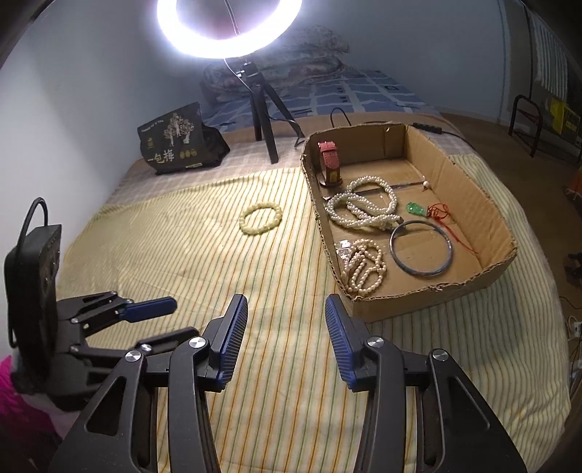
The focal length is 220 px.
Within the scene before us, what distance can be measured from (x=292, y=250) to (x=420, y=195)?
18.1 cm

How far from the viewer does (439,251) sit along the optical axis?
0.193 metres

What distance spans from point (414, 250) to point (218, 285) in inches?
8.44

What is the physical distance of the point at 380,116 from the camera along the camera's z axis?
44.9 cm

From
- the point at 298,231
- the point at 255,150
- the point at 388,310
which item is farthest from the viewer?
the point at 255,150

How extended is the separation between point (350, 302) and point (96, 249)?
0.506 metres

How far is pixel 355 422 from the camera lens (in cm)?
12.4

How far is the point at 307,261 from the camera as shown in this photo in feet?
0.768

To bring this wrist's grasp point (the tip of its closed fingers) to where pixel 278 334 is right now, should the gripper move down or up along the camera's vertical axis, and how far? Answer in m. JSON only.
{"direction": "down", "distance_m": 0.048}

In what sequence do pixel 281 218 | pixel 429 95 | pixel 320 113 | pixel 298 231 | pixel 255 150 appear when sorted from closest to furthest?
pixel 298 231 < pixel 281 218 < pixel 255 150 < pixel 320 113 < pixel 429 95

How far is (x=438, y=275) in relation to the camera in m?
0.178

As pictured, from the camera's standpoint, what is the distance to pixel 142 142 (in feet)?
1.483

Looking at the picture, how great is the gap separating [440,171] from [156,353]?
1.143 feet

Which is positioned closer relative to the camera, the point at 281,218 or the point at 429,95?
the point at 281,218

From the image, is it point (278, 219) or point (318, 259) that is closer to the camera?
point (318, 259)

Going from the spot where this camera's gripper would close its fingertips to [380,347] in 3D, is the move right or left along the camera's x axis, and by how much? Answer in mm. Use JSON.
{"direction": "right", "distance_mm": 35}

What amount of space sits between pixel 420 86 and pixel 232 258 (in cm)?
175.0

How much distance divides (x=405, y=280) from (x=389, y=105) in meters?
0.610

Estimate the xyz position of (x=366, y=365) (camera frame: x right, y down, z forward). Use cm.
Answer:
(2.9, 4.5, 6.9)

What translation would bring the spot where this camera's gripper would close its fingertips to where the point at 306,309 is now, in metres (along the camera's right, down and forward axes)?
(0.017, 0.025, 0.072)

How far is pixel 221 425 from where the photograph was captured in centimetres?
14.2

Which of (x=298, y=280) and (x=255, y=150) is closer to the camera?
(x=298, y=280)

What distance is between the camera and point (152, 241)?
327 millimetres

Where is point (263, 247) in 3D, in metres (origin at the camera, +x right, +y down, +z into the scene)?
(-0.026, 0.006, 0.259)

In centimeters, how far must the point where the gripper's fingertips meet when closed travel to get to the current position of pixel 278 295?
8.9

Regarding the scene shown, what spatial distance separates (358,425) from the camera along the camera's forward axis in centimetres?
12.2

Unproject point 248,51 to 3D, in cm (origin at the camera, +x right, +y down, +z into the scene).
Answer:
(-6.5, -33.1, 28.1)
